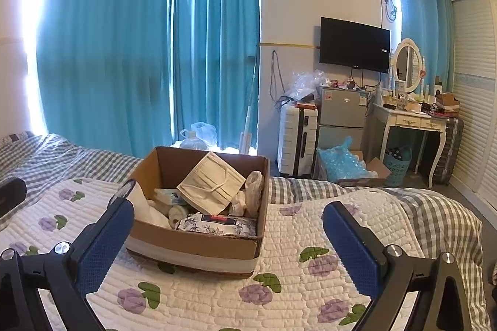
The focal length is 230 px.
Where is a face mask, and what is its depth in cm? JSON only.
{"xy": [210, 185], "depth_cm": 37.5}
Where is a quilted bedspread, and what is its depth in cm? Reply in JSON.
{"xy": [300, 303], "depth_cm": 24.6}
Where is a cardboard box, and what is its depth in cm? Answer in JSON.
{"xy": [229, 255], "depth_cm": 26.7}
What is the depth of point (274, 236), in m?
0.382
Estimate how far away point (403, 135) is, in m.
1.774
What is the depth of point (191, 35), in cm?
213.3
